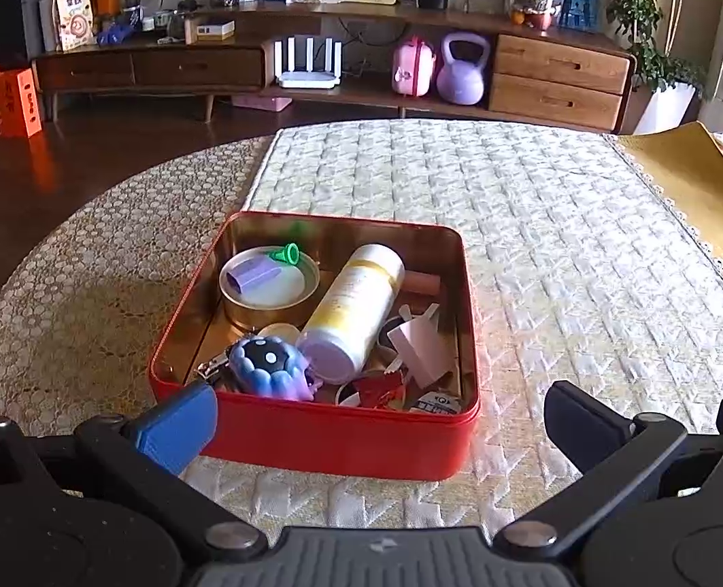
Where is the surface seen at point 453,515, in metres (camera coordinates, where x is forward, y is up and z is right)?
(0.267, -0.127, 0.051)

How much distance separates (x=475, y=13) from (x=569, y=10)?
0.396 metres

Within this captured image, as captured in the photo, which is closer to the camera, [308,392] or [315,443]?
[315,443]

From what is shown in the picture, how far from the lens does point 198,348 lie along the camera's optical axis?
13.74 inches

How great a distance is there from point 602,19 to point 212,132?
1.632 m

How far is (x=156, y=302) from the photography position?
0.405 metres

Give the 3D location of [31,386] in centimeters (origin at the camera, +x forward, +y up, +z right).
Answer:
(32.3, -7.3, -24.9)

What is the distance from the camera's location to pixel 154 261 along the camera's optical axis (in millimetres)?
448

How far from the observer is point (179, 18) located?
1677mm

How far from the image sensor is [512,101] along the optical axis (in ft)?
5.497

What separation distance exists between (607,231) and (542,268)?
0.125 metres

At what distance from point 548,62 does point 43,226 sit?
69.41 inches

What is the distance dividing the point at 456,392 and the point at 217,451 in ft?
0.490

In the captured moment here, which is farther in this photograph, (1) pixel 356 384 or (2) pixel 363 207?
(2) pixel 363 207

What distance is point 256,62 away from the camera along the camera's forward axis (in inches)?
68.02

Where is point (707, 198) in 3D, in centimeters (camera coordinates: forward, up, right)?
(60.4, 13.0, 49.7)

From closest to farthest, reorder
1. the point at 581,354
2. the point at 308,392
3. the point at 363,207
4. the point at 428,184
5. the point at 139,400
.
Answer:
the point at 308,392 < the point at 139,400 < the point at 581,354 < the point at 363,207 < the point at 428,184

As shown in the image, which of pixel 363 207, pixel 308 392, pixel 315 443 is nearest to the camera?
pixel 315 443

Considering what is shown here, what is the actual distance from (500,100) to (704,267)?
139.0 centimetres

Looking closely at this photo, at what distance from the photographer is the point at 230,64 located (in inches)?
68.45

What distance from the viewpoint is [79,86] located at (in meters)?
1.851

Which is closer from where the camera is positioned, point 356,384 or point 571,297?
point 356,384

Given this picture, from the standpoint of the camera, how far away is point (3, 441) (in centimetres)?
8.0
